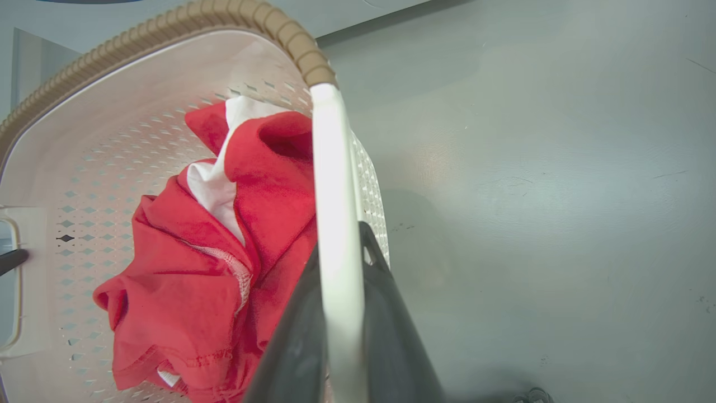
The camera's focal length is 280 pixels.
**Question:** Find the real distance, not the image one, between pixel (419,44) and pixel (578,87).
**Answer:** Close to 21.0 centimetres.

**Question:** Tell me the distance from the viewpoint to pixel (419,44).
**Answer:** Approximately 34.0 centimetres.

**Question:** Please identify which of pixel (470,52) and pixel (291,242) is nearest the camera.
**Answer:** Looks like pixel (291,242).

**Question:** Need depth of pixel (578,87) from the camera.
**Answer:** Looks like 34.0 centimetres.

